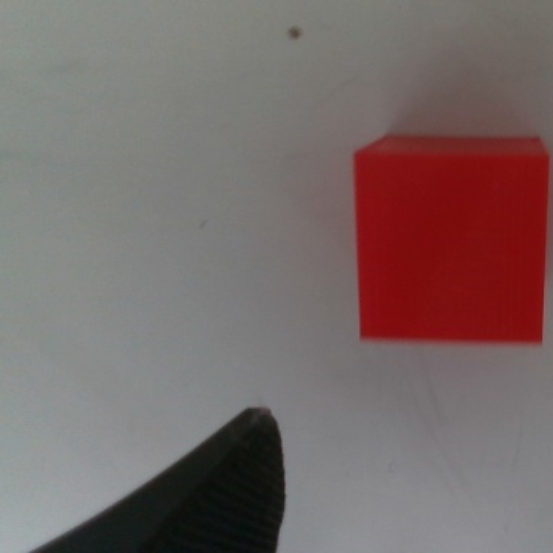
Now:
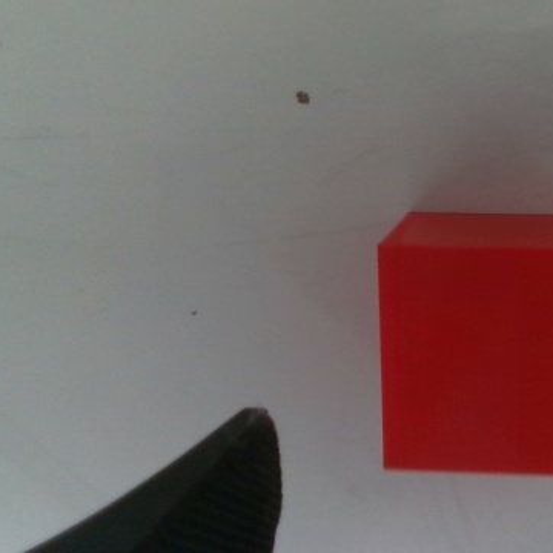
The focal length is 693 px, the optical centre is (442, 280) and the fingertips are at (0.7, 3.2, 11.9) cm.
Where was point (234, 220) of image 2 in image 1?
[236, 142]
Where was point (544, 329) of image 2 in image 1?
[486, 222]
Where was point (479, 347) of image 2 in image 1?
[435, 239]
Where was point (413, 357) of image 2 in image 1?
[382, 246]
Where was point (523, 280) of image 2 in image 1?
[468, 182]
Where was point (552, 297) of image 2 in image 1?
[491, 195]
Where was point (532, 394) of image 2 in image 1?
[477, 276]
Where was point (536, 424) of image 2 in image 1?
[481, 301]
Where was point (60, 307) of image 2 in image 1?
[87, 222]
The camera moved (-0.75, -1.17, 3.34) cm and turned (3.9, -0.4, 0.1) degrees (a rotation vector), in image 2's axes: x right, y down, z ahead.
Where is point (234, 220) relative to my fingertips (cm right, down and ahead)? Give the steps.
Same point in image 1: (236, 142)
Lens distortion: small
Without the rotation = (236, 142) rotated by (-3.9, 0.4, -0.1) degrees = (243, 191)
Disparity in y = 191 − 220 = -29 px
Pixels from centre = 191 − 280 = -89 px
Depth = (focal length × move down − pixels from centre × move ahead) ÷ disparity = (693 × (-1.17) − (-89) × 3.34) ÷ (-29) = (-810.81 − (-297.26)) ÷ (-29) = -513.55 ÷ (-29) = 17.7 cm
Right of the camera = (x − centre x) × depth ÷ focal length = (234 − 442) × 17.7 ÷ 693 = -5.3 cm
Down from the camera = (y − centre y) × depth ÷ focal length = (220 − 280) × 17.7 ÷ 693 = -1.5 cm
Offset = (right, down, depth) − fingertips = (-5.3, -1.5, 17.7) − (0.7, 3.2, 11.9) = (-6.0, -4.7, 5.8) cm
Between the fingers? no
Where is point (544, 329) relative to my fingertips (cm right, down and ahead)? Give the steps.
Same point in image 1: (486, 222)
Lens distortion: small
Without the rotation = (486, 222) rotated by (-3.9, 0.4, -0.1) degrees = (491, 269)
Disparity in y = 269 − 329 = -60 px
Pixels from centre = 269 − 280 = -11 px
Depth = (focal length × move down − pixels from centre × move ahead) ÷ disparity = (693 × (-1.17) − (-11) × 3.34) ÷ (-60) = (-810.81 − (-36.74)) ÷ (-60) = -774.07 ÷ (-60) = 12.9 cm
Right of the camera = (x − centre x) × depth ÷ focal length = (544 − 442) × 12.9 ÷ 693 = 1.9 cm
Down from the camera = (y − centre y) × depth ÷ focal length = (329 − 280) × 12.9 ÷ 693 = 0.9 cm
Offset = (right, down, depth) − fingertips = (1.9, 0.9, 12.9) − (0.7, 3.2, 11.9) = (1.2, -2.3, 1.0) cm
Between the fingers? no
